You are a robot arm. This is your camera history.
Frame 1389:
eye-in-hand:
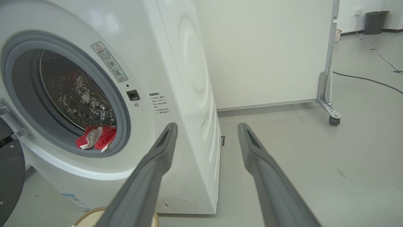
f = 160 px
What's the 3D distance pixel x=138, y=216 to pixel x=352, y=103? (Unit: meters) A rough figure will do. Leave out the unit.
1.18
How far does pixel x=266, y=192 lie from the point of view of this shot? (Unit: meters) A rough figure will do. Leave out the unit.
0.06
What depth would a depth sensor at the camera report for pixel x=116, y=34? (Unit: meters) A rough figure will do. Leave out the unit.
0.24
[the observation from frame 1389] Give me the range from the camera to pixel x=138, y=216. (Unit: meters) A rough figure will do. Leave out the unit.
0.05
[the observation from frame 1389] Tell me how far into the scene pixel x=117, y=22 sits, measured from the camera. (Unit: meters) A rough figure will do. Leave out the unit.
0.23
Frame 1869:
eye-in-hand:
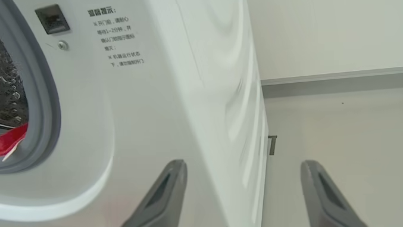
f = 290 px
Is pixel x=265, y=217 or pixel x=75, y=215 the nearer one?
pixel x=75, y=215
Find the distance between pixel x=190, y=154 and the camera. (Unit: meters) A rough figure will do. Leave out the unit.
0.28
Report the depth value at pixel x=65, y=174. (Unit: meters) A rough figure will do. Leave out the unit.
0.36
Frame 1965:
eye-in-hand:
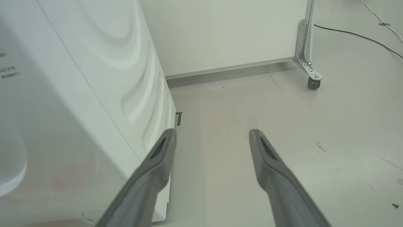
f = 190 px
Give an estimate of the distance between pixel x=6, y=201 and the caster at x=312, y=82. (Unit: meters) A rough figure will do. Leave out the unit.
0.91
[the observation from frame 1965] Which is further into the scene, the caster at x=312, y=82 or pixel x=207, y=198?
caster at x=312, y=82
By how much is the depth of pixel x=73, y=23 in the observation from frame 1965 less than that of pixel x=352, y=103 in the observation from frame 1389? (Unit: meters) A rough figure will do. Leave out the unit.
0.59
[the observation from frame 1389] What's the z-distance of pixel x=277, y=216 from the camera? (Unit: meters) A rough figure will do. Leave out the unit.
0.05
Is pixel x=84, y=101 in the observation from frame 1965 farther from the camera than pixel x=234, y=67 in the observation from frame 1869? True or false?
false
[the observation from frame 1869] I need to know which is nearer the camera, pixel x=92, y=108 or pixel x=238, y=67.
pixel x=92, y=108
